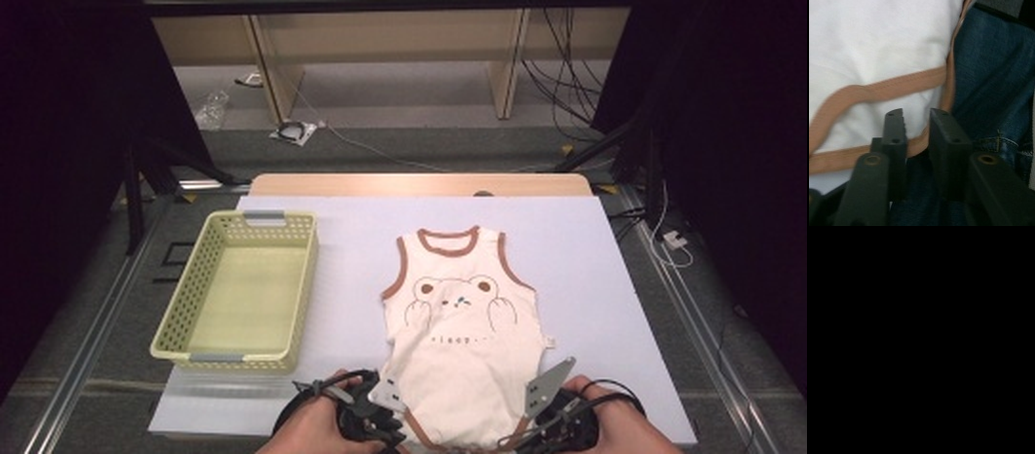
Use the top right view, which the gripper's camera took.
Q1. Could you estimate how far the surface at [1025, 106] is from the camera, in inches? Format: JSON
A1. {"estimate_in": 7.7}

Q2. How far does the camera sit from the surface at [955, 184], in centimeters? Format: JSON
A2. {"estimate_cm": 7.8}

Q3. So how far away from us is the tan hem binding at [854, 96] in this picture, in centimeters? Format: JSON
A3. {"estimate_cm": 12.0}

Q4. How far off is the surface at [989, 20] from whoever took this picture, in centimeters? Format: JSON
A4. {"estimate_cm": 25.0}

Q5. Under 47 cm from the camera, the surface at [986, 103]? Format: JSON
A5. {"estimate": true}

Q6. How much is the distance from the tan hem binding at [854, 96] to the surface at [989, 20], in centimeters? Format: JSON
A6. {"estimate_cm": 19.9}

